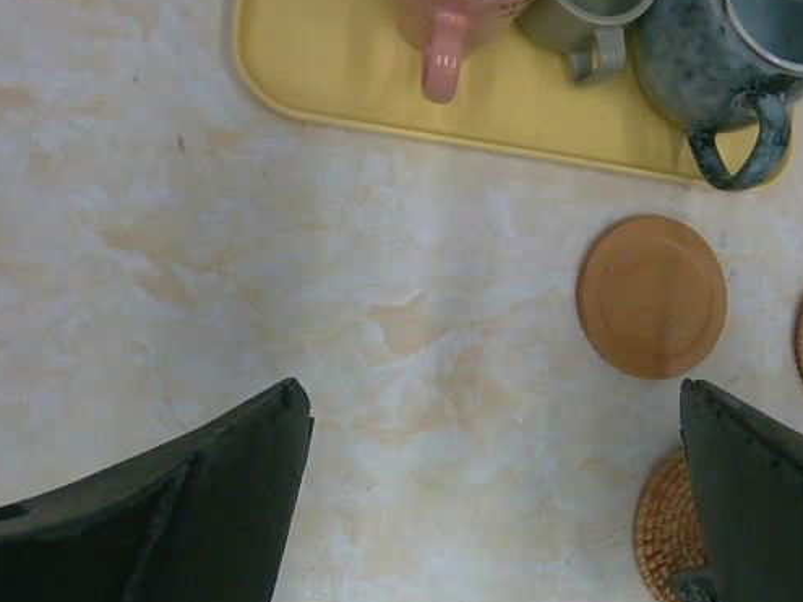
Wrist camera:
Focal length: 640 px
Q1. If the dark grey mug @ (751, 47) were dragged vertically to the bottom of the photo, would the bottom-left quarter contain it?
A1. no

Q2. If the gripper moved sideways into the dark grey mug, which side of the gripper, right or left, would lead into the contact, as the camera sees it?
A2. right

